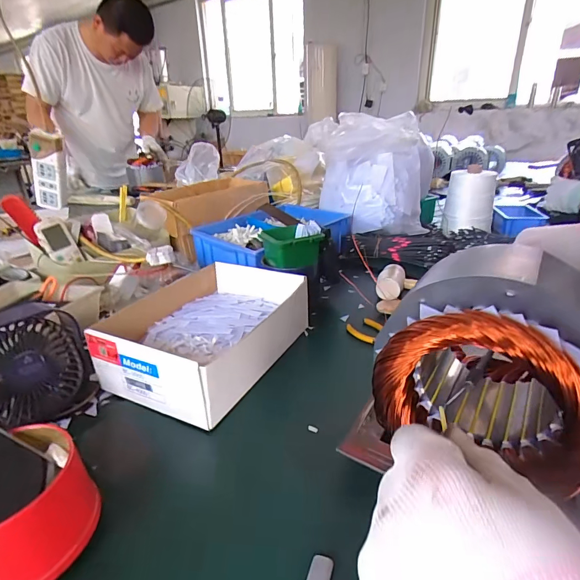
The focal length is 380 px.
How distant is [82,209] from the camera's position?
149.8 cm

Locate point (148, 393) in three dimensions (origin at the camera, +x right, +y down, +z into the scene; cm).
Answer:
(-15.1, 11.0, 40.4)

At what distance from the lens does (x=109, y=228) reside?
0.744 metres

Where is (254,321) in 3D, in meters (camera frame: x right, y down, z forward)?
(-0.048, 0.043, 0.510)

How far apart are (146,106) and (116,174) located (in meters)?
0.524

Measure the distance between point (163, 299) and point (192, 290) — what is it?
55 millimetres

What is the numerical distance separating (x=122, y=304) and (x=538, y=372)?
63.1 cm

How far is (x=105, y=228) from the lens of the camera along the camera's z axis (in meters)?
0.738

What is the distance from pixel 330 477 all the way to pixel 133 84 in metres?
2.016

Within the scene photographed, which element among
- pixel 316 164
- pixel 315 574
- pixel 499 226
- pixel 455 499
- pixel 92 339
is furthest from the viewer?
pixel 316 164

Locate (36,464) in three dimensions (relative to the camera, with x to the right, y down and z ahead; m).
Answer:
(-0.197, 0.135, 0.293)

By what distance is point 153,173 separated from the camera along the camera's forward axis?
5.611 ft

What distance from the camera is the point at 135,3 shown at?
4.843 ft

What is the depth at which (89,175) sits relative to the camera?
1798 millimetres

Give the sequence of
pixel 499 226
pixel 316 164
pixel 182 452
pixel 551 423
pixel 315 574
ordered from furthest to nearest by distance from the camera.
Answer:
pixel 316 164 → pixel 499 226 → pixel 182 452 → pixel 315 574 → pixel 551 423

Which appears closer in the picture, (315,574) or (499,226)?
(315,574)

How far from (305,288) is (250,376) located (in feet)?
0.497

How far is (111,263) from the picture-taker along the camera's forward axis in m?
0.682

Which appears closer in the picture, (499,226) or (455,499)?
(455,499)

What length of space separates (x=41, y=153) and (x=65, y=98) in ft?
3.698

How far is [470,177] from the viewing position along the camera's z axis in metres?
0.887

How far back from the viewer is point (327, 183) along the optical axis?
0.907m

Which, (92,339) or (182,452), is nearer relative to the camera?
(182,452)
